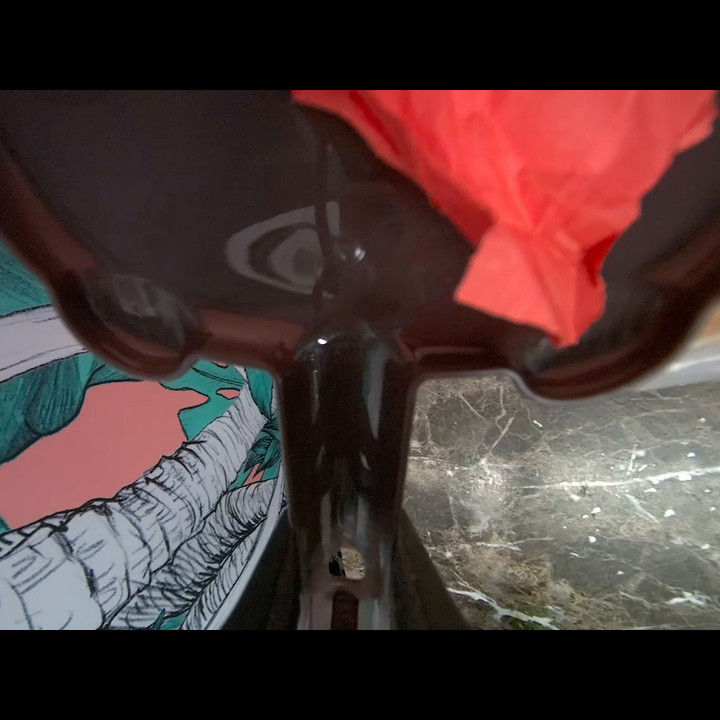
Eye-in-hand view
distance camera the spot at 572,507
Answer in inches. Its depth is about 13.3 inches.
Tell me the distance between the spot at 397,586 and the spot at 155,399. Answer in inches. 13.3 inches
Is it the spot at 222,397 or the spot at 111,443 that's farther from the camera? It's the spot at 222,397.
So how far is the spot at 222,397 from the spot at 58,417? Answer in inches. About 6.5 inches, straight-line.
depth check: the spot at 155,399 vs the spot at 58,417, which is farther The more distant is the spot at 155,399.
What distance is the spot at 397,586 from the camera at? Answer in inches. Depth: 2.5 inches.
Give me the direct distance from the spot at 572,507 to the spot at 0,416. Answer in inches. ~20.5 inches
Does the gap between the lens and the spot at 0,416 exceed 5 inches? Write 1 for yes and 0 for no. 1
